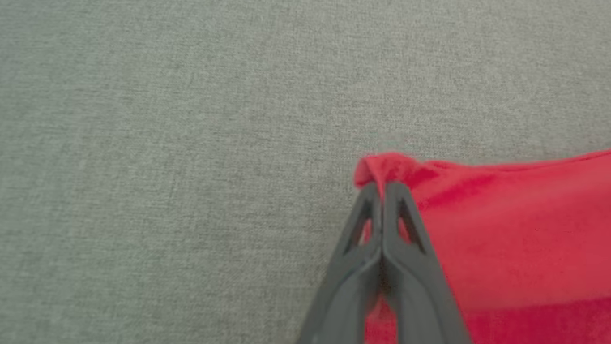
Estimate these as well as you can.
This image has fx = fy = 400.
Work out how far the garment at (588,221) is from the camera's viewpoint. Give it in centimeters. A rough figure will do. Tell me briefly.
The garment at (588,221) appears at a camera distance of 14 centimeters.
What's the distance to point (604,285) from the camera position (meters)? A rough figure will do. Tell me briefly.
The depth of point (604,285) is 0.14 meters.
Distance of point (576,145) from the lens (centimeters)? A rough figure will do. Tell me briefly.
In this image, the depth of point (576,145) is roughly 16 centimeters.
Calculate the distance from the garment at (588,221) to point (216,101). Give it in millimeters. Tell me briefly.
The garment at (588,221) and point (216,101) sit about 166 millimeters from each other.
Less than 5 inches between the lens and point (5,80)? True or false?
False.
